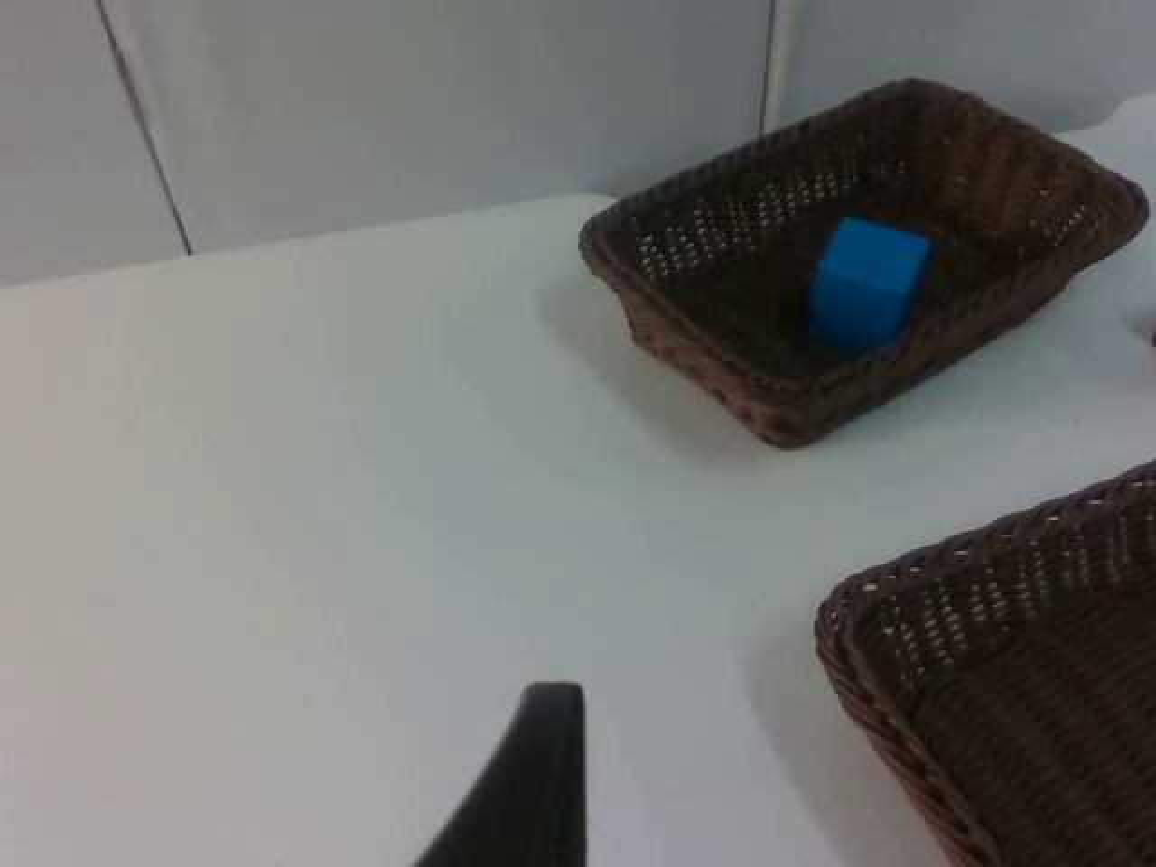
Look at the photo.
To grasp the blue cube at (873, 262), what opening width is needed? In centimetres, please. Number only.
5

